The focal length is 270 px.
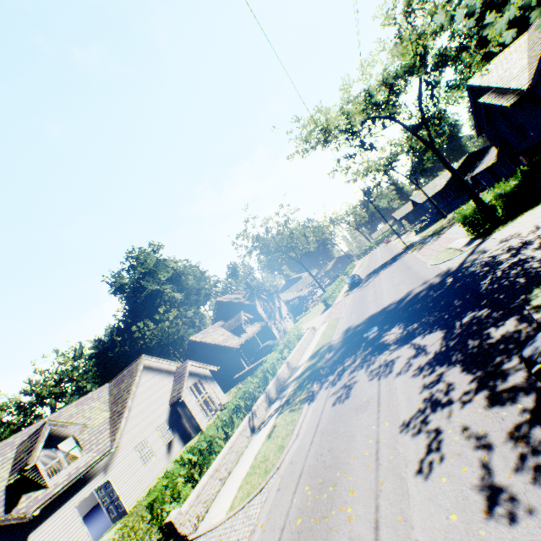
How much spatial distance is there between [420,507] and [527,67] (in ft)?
106

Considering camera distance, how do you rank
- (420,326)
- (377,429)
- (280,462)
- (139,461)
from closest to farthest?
1. (377,429)
2. (280,462)
3. (420,326)
4. (139,461)

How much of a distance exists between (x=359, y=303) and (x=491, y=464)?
22.8 meters

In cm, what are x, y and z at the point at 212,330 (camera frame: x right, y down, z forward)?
(-815, 851, 3809)

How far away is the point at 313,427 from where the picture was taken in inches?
415

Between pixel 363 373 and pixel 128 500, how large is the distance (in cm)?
1662

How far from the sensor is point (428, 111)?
1955 centimetres

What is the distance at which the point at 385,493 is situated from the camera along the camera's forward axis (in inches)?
229

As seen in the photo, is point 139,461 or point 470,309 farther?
point 139,461

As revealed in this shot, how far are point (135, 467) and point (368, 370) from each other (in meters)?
16.8

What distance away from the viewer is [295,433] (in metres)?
10.8

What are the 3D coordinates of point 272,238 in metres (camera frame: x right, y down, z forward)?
(0.42, -6.35, 54.22)

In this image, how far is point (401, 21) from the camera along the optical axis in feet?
60.8

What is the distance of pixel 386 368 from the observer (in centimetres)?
1093

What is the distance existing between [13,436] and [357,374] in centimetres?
2277

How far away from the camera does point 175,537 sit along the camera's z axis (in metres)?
8.98

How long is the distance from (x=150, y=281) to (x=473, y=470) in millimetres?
64059

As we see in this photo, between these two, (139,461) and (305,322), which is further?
(305,322)

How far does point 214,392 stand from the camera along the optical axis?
82.2ft

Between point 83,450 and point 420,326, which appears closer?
point 420,326

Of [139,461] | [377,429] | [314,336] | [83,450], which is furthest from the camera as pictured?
[314,336]

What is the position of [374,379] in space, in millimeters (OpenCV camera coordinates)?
(4128, 4328, 10695)

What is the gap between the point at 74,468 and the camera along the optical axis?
15.7 metres
